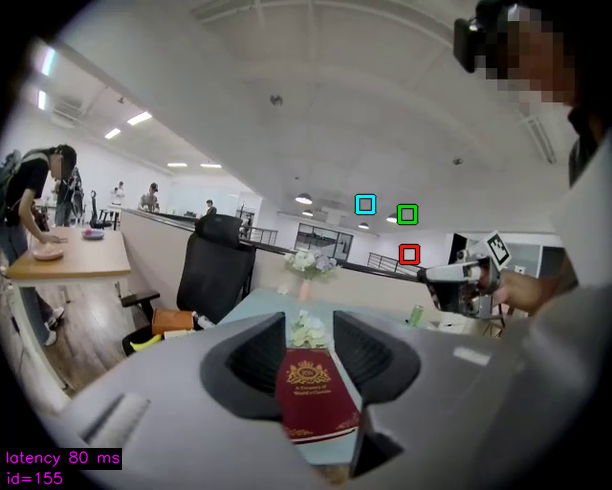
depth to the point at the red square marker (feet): 16.0
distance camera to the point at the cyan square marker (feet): 17.8
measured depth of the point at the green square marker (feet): 15.2
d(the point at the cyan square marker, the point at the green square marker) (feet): 5.4
